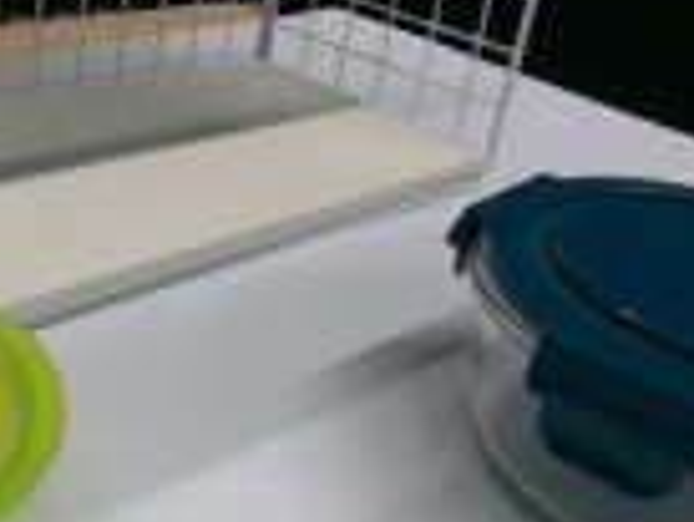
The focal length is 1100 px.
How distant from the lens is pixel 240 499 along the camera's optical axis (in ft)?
0.98

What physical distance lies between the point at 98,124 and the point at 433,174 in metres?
0.15

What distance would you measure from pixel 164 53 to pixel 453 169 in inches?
8.28

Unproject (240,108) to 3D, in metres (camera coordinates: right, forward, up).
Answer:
(-0.054, 0.541, 0.073)

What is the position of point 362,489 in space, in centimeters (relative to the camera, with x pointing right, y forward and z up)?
(0.4, 31.5, -6.5)

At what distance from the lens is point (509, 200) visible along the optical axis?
351 mm

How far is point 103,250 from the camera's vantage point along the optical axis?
38.4cm

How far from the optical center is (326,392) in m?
0.36

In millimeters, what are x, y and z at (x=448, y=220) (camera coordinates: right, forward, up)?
(43, 507, 17)

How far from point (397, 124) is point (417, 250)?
11.6 cm

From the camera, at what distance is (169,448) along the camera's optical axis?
1.021 feet

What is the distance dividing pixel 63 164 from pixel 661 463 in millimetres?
272

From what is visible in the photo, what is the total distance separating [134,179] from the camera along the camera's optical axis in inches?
17.45

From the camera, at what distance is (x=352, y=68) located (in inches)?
27.18

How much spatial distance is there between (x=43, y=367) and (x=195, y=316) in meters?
0.16

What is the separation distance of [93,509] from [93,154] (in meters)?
0.21

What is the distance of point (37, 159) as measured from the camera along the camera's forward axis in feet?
1.45

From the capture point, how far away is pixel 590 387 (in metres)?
0.27
